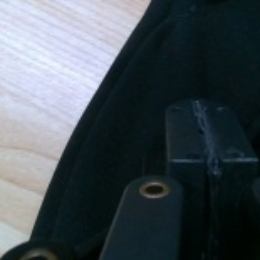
The camera sees the spot at pixel (57, 98) at a depth of 129 millimetres.
The spot at pixel (237, 15) appears at a camera distance of 133 millimetres.
The distance separating the spot at pixel (57, 98) and the spot at pixel (180, 79) is roughly 43 millimetres.
In camera coordinates, the spot at pixel (64, 24) has a depth of 141 millimetres.
Seen from the camera, the spot at pixel (32, 7) lies at a depth of 144 millimetres.
Seen from the camera, the spot at pixel (180, 79) lies at a depth of 117 millimetres.
